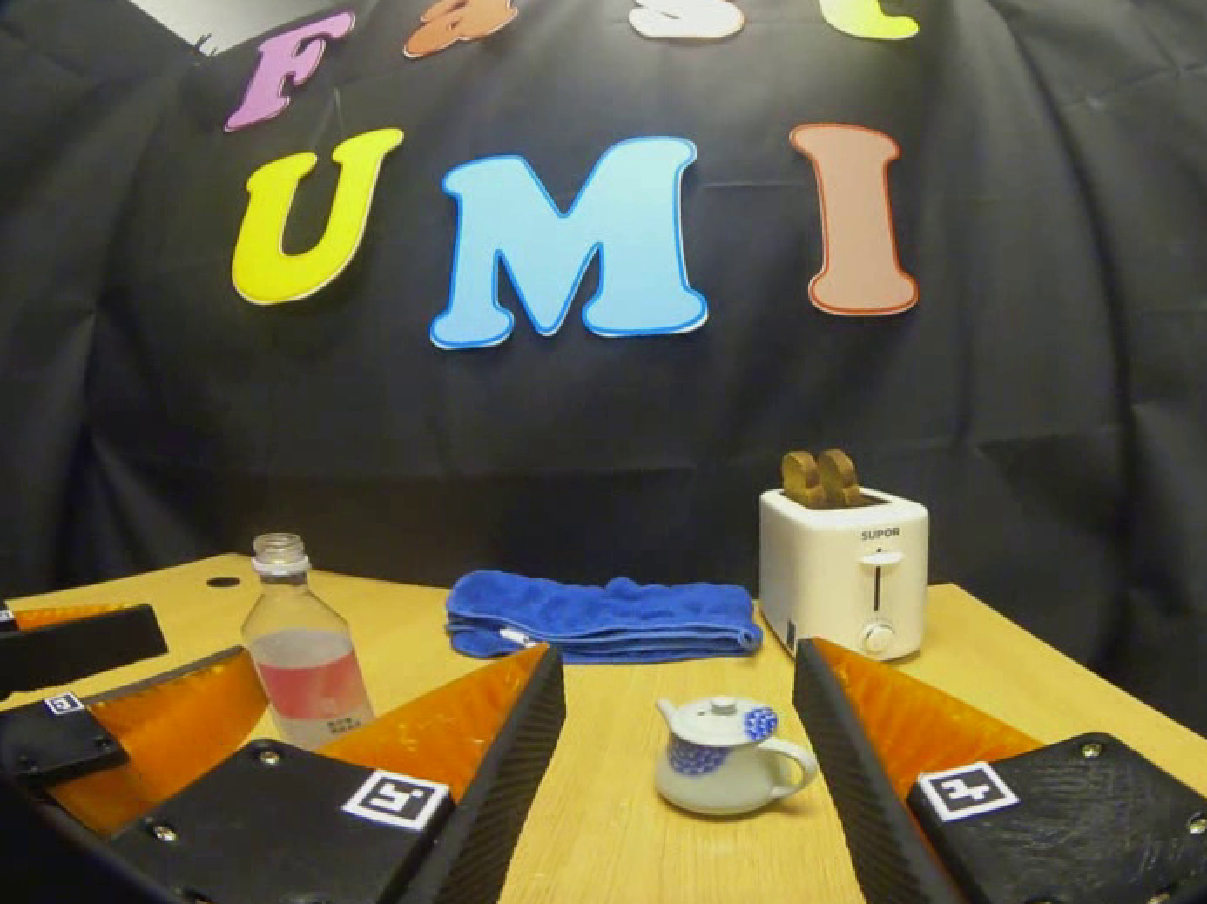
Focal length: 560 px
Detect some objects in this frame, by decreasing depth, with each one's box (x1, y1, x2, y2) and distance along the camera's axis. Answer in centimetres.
1. blue letter M: [430, 136, 707, 348]; 66.4 cm
2. yellow letter U: [232, 127, 402, 305]; 64.5 cm
3. blue towel: [448, 571, 761, 664]; 51.2 cm
4. white toaster: [759, 486, 928, 660]; 42.2 cm
5. white and blue teapot: [655, 697, 817, 815]; 22.6 cm
6. clear plastic bottle: [242, 533, 374, 749]; 18.6 cm

